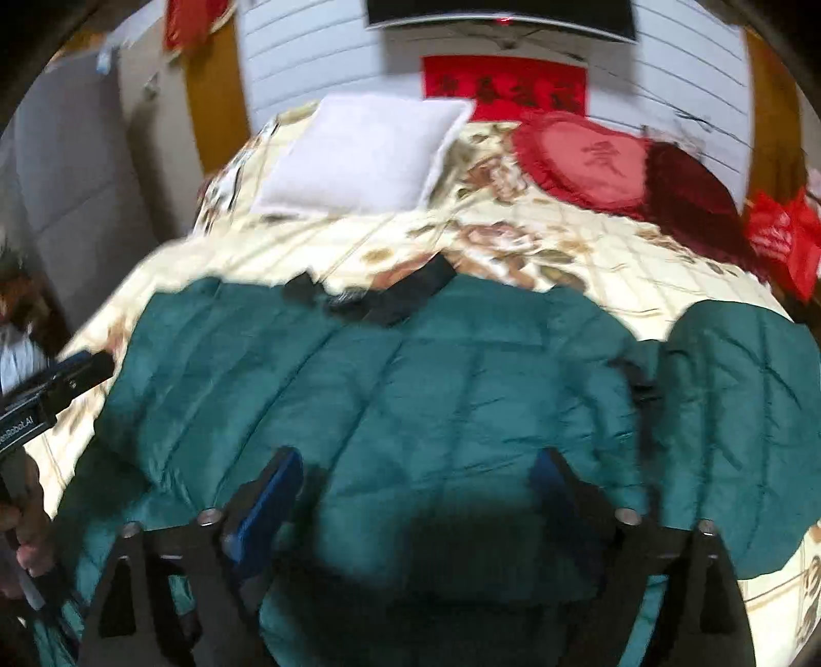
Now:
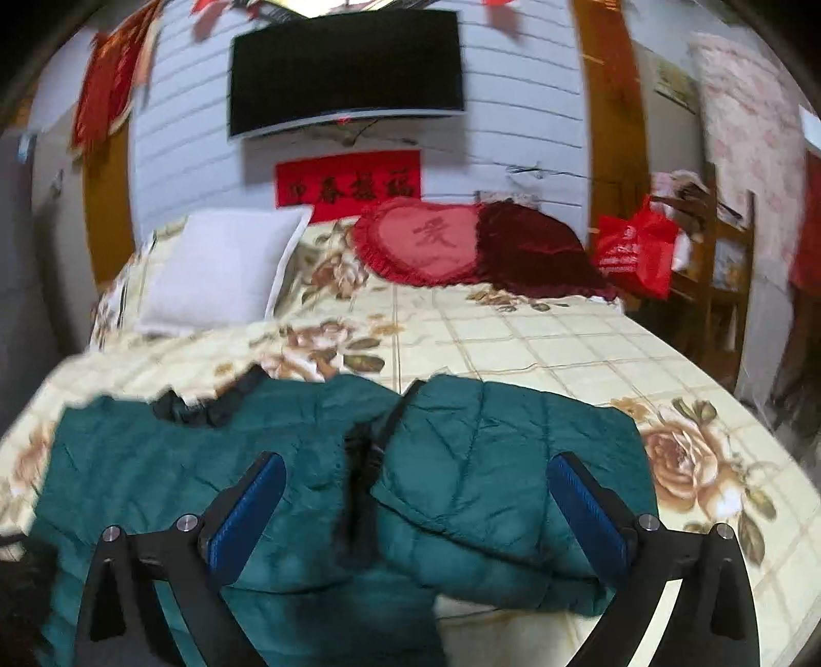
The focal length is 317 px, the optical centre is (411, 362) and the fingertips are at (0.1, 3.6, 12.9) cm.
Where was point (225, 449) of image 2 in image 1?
[420, 362]
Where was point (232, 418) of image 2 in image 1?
[413, 318]
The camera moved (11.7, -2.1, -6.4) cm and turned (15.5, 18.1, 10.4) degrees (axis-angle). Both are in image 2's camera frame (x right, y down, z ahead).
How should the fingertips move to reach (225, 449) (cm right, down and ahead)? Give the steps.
In image 1: (420, 362)
Lens distortion: too large to triangulate
Estimated depth ≈ 22.3 cm
Right of the camera ≈ -15.4 cm
Down from the camera ≈ 7.1 cm
Offset = (right, down, depth) − fingertips = (-15.4, 7.1, 22.3) − (0.1, 3.6, 12.9) = (-15.5, 3.5, 9.4) cm
Between the fingers? no
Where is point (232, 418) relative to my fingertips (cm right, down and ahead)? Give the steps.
In image 1: (413, 318)
Lens distortion: too large to triangulate
Estimated depth ≈ 29.2 cm
Right of the camera ≈ -18.9 cm
Down from the camera ≈ 5.8 cm
Offset = (right, down, depth) − fingertips = (-18.9, 5.8, 29.2) − (0.1, 3.6, 12.9) = (-19.0, 2.2, 16.3) cm
Between the fingers? no
